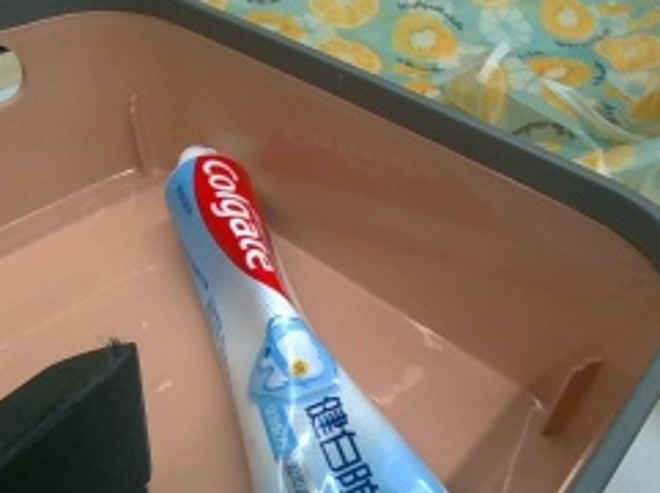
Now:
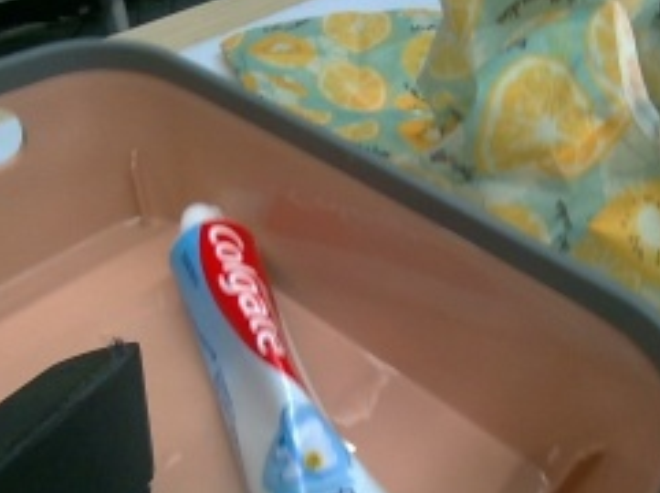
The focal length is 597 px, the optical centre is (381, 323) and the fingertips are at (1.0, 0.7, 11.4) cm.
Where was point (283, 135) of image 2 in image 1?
[275, 62]
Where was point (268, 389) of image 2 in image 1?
[256, 304]
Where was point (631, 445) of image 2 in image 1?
[626, 349]
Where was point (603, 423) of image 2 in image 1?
[599, 333]
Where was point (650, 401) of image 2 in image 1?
[644, 299]
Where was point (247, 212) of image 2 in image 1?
[245, 155]
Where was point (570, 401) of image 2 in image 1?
[565, 316]
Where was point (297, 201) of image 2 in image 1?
[294, 140]
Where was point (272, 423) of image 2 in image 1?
[259, 335]
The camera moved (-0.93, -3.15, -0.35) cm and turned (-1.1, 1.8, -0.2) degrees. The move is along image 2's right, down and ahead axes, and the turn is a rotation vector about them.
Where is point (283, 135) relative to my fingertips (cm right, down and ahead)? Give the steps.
In image 1: (275, 62)
Lens distortion: small
Without the rotation = (275, 62) rotated by (1.1, -1.8, 0.2) degrees = (255, 46)
Parallax in y = 46 − 135 = -89 px
Pixels from centre = 46 − 323 = -277 px
Depth = (focal length × move down − pixels from centre × move ahead) ÷ parallax = (597 × (-3.15) − (-277) × (-0.35)) ÷ (-89) = (-1880.55 − 96.95) ÷ (-89) = -1977.5 ÷ (-89) = 22.2 cm
Right of the camera = (x − centre x) × depth ÷ focal length = (283 − 381) × 22.2 ÷ 597 = -3.6 cm
Down from the camera = (y − centre y) × depth ÷ focal length = (135 − 323) × 22.2 ÷ 597 = -7.0 cm
From the fingertips = (right, down, depth) − fingertips = (-3.6, -7.0, 22.2) − (1.0, 0.7, 11.4) = (-4.6, -7.7, 10.8) cm
If I closed now, would that point be between the fingertips? no
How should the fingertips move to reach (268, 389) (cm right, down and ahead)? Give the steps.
In image 1: (256, 304)
Lens distortion: small
Without the rotation = (256, 304) rotated by (1.1, -1.8, 0.2) degrees = (236, 292)
Parallax in y = 292 − 389 = -97 px
Pixels from centre = 292 − 323 = -31 px
Depth = (focal length × move down − pixels from centre × move ahead) ÷ parallax = (597 × (-3.15) − (-31) × (-0.35)) ÷ (-97) = (-1880.55 − 10.85) ÷ (-97) = -1891.4 ÷ (-97) = 19.5 cm
Right of the camera = (x − centre x) × depth ÷ focal length = (268 − 381) × 19.5 ÷ 597 = -3.7 cm
Down from the camera = (y − centre y) × depth ÷ focal length = (389 − 323) × 19.5 ÷ 597 = 2.2 cm
From the fingertips = (right, down, depth) − fingertips = (-3.7, 2.2, 19.5) − (1.0, 0.7, 11.4) = (-4.7, 1.5, 8.1) cm
If I closed now, would that point be between the fingertips? no
